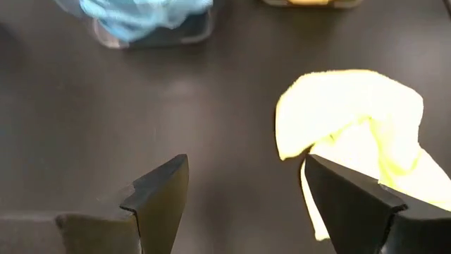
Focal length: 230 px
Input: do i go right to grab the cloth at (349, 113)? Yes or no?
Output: Yes
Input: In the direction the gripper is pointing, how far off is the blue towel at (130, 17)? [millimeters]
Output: 139 mm
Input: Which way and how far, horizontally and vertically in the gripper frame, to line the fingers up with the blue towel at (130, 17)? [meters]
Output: Left by 0.101 m and up by 0.081 m
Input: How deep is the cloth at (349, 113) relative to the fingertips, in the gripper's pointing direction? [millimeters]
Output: 119 mm
